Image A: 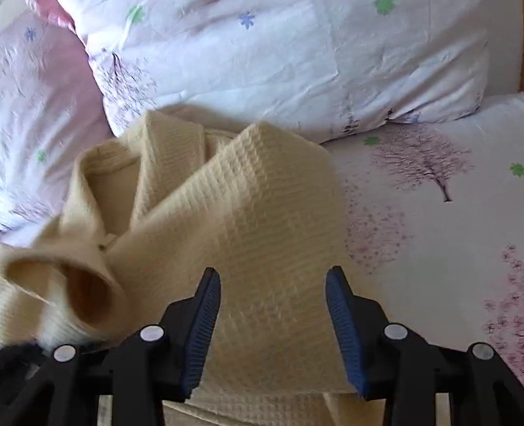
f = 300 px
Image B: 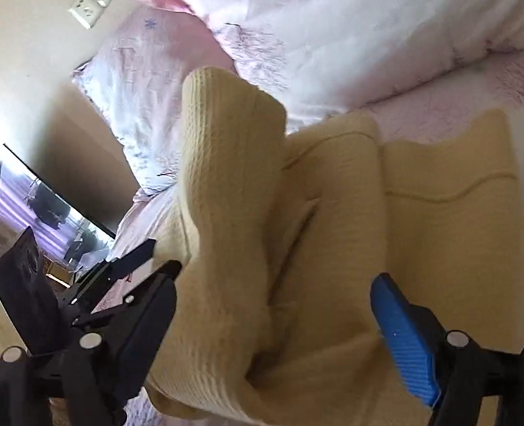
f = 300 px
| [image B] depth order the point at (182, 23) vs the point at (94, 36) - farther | the point at (94, 36) |
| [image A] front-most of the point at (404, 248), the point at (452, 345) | the point at (452, 345) |
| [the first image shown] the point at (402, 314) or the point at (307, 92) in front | the point at (402, 314) |
